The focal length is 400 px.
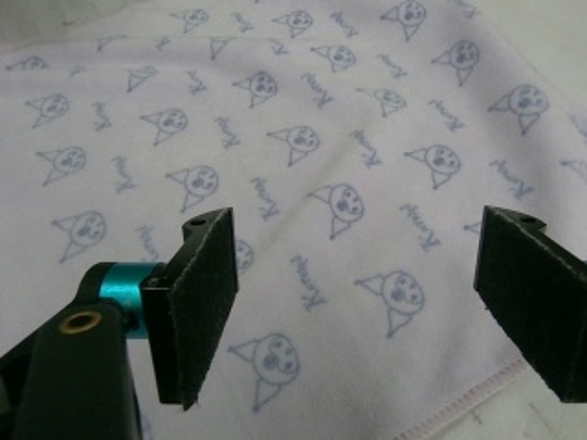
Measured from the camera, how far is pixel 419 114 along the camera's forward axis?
9.30 inches

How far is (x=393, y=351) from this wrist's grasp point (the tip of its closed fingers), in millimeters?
76

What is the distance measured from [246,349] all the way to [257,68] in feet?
0.612

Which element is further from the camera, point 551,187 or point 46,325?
point 551,187

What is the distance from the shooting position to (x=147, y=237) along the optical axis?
20.5 centimetres

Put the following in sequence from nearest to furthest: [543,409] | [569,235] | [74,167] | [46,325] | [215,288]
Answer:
[46,325]
[215,288]
[543,409]
[569,235]
[74,167]

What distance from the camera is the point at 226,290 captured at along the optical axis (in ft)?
0.343

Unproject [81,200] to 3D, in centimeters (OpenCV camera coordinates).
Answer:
(-11.4, -1.0, 22.1)

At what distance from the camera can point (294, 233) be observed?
0.650 feet

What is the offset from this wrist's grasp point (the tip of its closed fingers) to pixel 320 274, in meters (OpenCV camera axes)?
(-0.002, 0.019, 0.074)

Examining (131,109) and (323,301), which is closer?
(323,301)

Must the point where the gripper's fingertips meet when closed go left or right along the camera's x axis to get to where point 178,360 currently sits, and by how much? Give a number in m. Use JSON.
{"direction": "left", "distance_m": 0.036}

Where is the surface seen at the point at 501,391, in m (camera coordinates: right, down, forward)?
(0.082, 0.068, 0.152)

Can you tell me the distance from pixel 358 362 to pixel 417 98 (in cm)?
16.5

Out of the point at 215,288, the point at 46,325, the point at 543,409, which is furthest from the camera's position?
the point at 543,409

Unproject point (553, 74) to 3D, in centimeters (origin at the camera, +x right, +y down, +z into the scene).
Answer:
(16.7, -9.4, 24.7)

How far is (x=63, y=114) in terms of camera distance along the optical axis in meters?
0.261

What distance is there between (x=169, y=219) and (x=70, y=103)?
4.90 inches

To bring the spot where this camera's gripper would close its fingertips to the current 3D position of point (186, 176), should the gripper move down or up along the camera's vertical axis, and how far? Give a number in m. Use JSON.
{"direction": "up", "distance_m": 0.030}

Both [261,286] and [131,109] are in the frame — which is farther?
[131,109]

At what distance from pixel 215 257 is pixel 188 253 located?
0.011 m

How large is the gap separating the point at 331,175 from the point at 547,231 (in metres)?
0.111

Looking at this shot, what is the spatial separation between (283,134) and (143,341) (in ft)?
0.435

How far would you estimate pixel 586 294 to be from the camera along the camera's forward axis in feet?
0.222

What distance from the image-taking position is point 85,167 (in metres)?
0.234

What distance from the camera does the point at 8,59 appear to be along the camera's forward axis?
0.981 feet

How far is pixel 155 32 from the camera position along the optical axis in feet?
1.003
